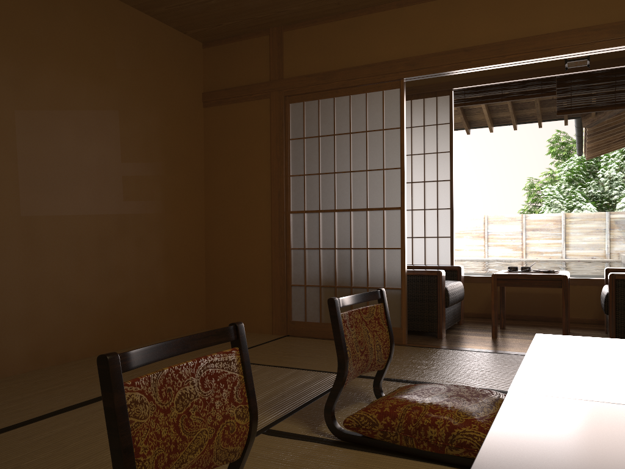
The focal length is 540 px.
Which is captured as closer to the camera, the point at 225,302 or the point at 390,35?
the point at 390,35

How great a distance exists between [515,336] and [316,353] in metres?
1.67

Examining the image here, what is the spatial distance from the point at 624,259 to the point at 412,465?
28.0ft

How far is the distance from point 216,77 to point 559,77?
317 cm

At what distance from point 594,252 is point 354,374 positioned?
961cm

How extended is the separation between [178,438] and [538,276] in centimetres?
346

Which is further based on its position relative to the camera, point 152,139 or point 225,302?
point 225,302

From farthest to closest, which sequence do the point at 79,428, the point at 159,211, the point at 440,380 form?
the point at 159,211 > the point at 440,380 > the point at 79,428

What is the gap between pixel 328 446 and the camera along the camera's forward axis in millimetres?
2015

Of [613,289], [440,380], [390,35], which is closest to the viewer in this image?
[440,380]

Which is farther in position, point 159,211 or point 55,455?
point 159,211

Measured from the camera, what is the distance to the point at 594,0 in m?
3.37

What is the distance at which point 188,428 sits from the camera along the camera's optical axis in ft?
4.14

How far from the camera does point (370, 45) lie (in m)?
4.04

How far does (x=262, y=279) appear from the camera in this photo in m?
4.48

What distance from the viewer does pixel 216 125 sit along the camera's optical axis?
4674 mm

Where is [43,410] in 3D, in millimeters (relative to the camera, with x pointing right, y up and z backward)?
(-1235, -756, -2486)

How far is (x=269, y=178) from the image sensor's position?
4.44 meters

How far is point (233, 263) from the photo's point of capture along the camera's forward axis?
461 cm

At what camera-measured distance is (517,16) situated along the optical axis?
3573mm

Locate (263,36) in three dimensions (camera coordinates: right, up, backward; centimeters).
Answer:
(-40, 171, -445)

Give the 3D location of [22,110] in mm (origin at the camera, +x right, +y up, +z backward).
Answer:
(-1717, 799, -3201)

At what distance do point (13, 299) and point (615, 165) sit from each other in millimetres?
14330
